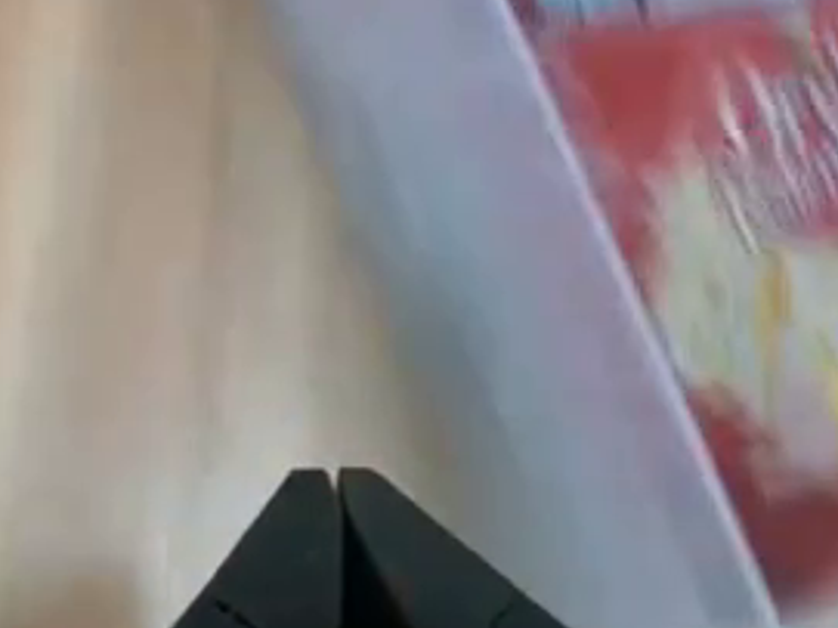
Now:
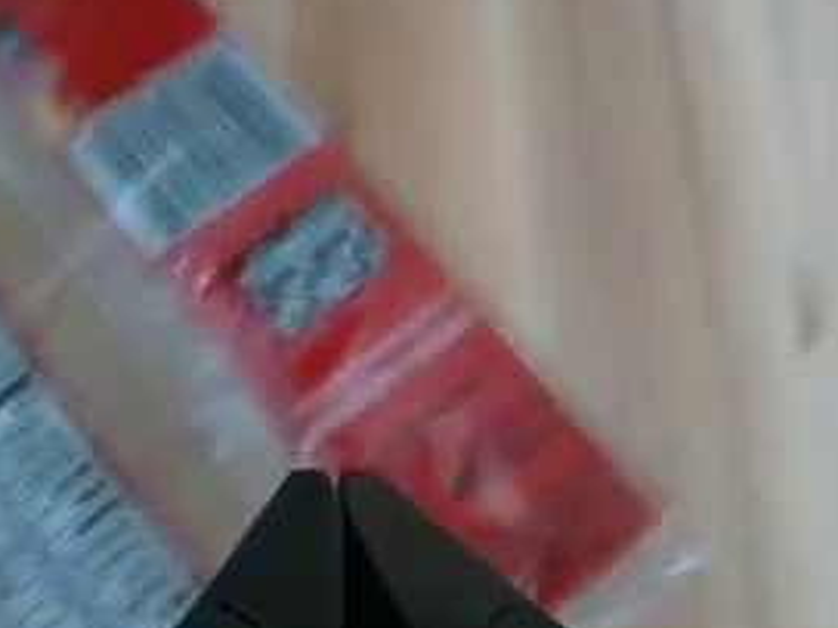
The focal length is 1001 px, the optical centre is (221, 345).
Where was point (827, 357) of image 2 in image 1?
out of view
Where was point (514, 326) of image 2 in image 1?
out of view
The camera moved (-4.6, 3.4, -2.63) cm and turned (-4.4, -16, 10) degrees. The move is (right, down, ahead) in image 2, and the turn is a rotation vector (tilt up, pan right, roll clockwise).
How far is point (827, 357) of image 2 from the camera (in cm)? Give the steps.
In image 1: out of view, so can't triangulate
Depth ≈ 18.1 cm
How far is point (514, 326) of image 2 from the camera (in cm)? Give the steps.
In image 1: out of view, so can't triangulate
Depth ≈ 18.4 cm
